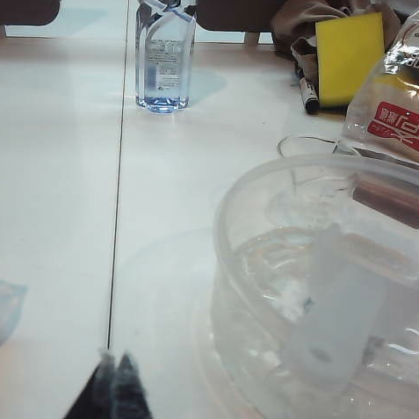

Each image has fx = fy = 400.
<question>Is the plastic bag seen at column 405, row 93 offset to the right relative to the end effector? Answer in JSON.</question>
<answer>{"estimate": true}</answer>
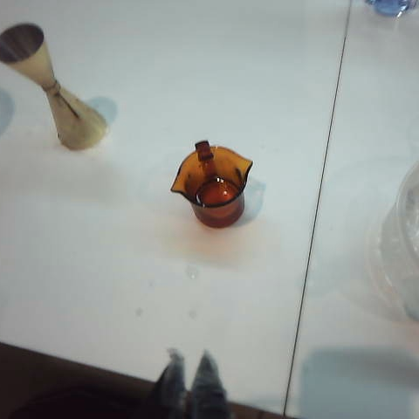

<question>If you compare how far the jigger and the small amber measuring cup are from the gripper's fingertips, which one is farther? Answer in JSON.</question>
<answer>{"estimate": "jigger"}</answer>
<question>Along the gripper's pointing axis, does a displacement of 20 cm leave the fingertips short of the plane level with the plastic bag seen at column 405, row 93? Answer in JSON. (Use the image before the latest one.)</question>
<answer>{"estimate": true}</answer>
